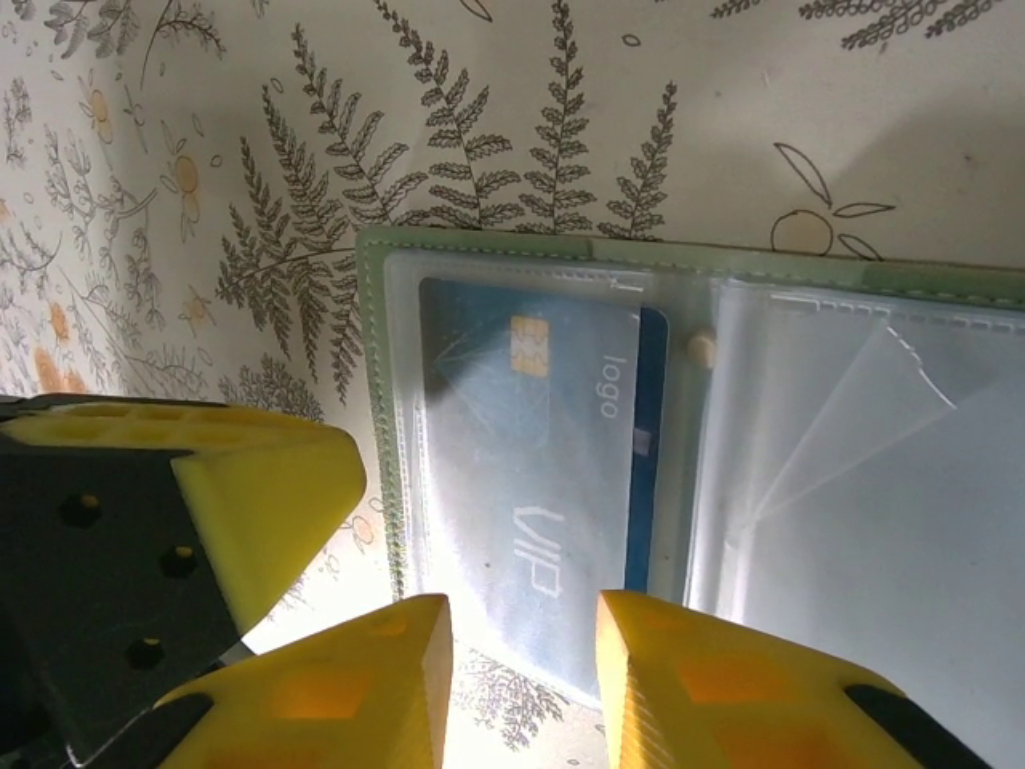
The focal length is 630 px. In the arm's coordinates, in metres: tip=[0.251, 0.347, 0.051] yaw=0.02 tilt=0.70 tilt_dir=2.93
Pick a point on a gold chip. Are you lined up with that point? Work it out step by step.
Gold chip: at (527, 343)
Going straight down, the gripper lands at: (624, 539)
Error right in the image: about -0.021 m
Error up in the image: about 0.034 m
Image right, in the arm's axes = (cos(yaw), sin(yaw)) = (cos(0.02), sin(0.02)) = (1.000, 0.020)
Image up, in the arm's axes = (-sin(yaw), cos(yaw)) = (-0.020, 1.000)
Move = error right * image right + error up * image up = -0.021 * (1.000, 0.020) + 0.034 * (-0.020, 1.000) = (-0.022, 0.034) m
New position = tip + move = (0.251, 0.347) + (-0.022, 0.034) = (0.229, 0.381) m
Length of the move = sqrt((-0.022)^2 + 0.034^2) = 0.040 m
Lined up (within 0.02 m)? 0.040 >= 0.02, so no
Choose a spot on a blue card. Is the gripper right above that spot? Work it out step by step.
Blue card: at (529, 465)
Going straight down, the gripper lands at: (624, 539)
Error right in the image: about -0.022 m
Error up in the image: about 0.009 m
Image right, in the arm's axes = (cos(yaw), sin(yaw)) = (cos(0.02), sin(0.02)) = (1.000, 0.020)
Image up, in the arm's axes = (-sin(yaw), cos(yaw)) = (-0.020, 1.000)
Move = error right * image right + error up * image up = -0.022 * (1.000, 0.020) + 0.009 * (-0.020, 1.000) = (-0.022, 0.009) m
New position = tip + move = (0.251, 0.347) + (-0.022, 0.009) = (0.229, 0.356) m
Length of the move = sqrt((-0.022)^2 + 0.009^2) = 0.024 m
Lined up (within 0.02 m)? 0.024 >= 0.02, so no
